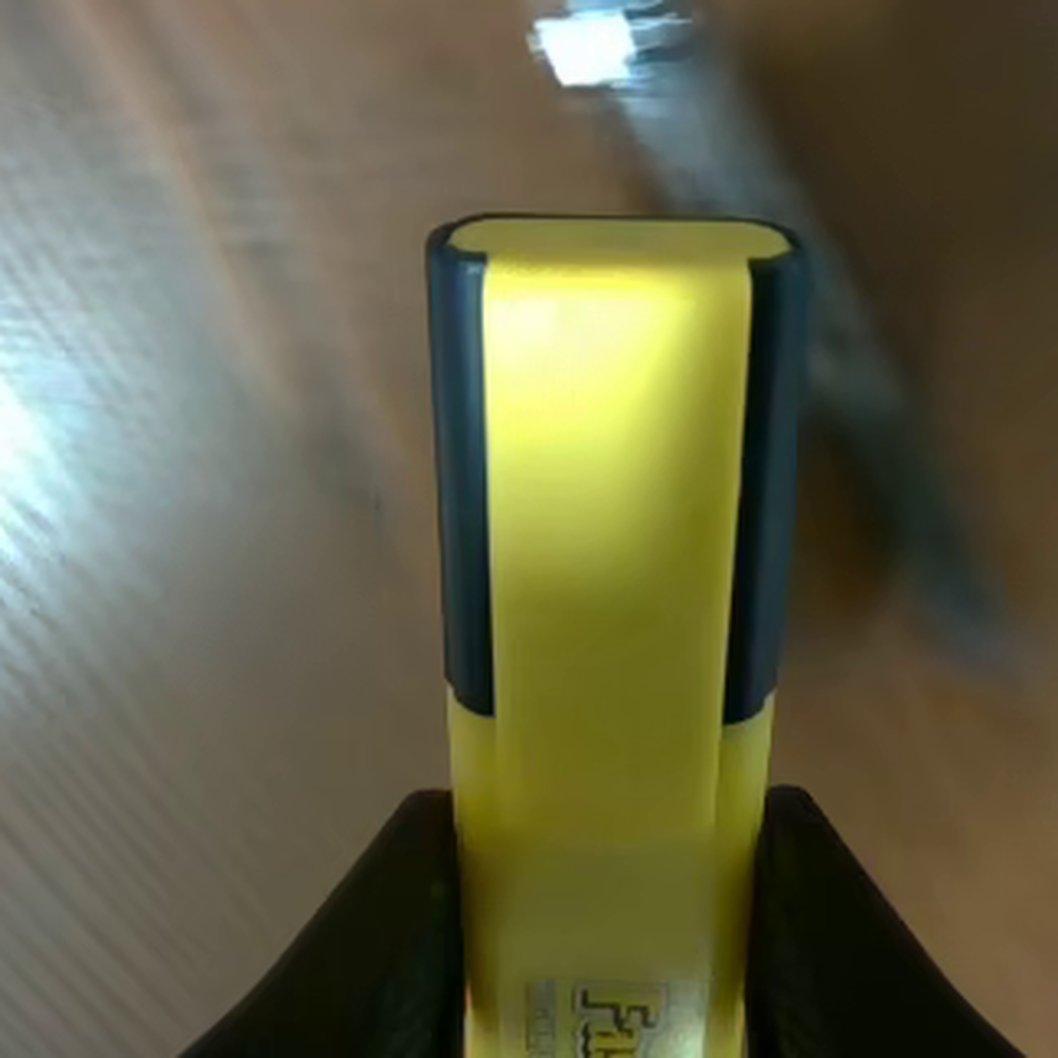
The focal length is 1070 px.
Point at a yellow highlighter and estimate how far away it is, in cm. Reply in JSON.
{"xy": [612, 324], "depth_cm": 6.6}
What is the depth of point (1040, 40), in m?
0.168
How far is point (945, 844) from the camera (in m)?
0.209
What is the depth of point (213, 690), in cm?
17.3
